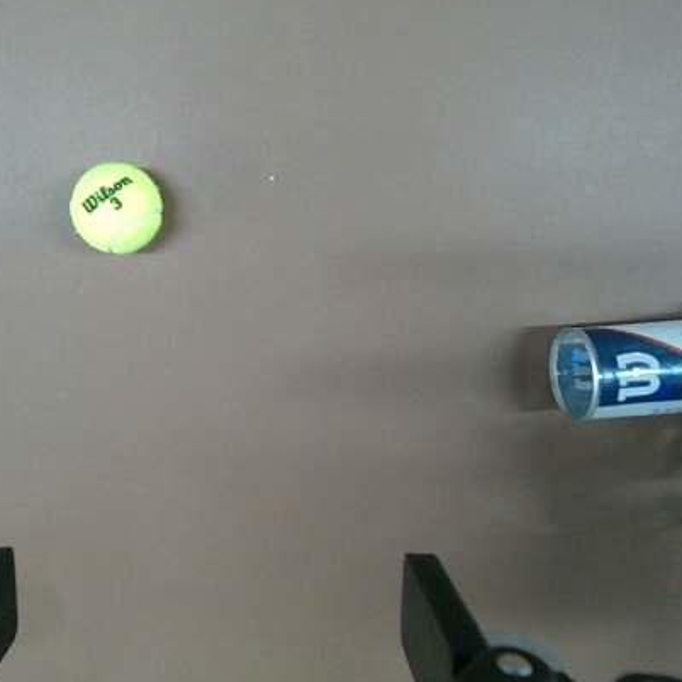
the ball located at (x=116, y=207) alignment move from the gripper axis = left by 3 inches / up by 5 inches
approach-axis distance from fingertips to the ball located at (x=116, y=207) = 13 inches
